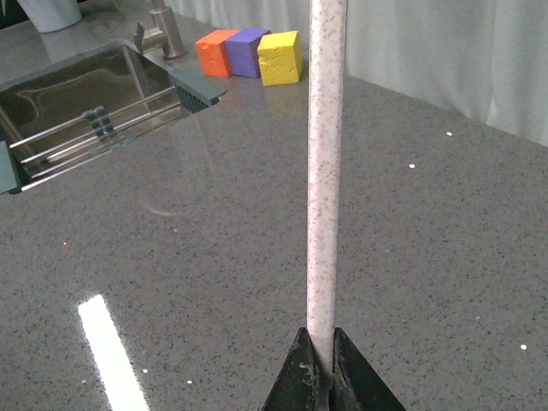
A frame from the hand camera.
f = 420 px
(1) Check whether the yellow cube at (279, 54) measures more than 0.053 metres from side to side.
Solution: yes
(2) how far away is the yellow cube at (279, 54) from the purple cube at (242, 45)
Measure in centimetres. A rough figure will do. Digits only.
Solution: 8
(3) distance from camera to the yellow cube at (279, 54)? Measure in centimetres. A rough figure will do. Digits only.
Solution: 67
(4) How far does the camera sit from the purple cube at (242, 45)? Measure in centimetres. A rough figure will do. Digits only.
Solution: 71
